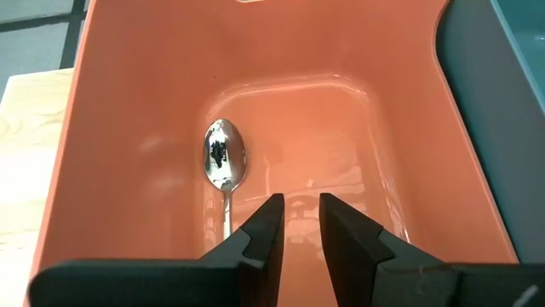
end effector to the shiny silver spoon near [225, 158] axial (inches): 3.6
sideways alignment to the shiny silver spoon near [225, 158] (inches; use signs: + is left): 1.8
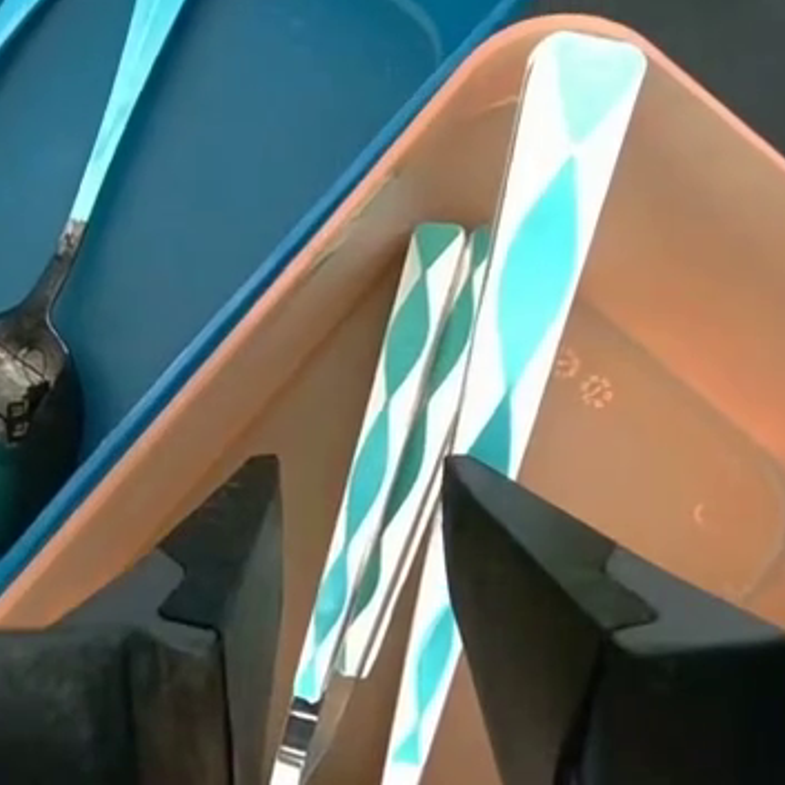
end effector to the blue bin near [247, 118] axial (inches): 3.3
sideways alignment to the blue bin near [247, 118] (inches; positive means left): 0.8
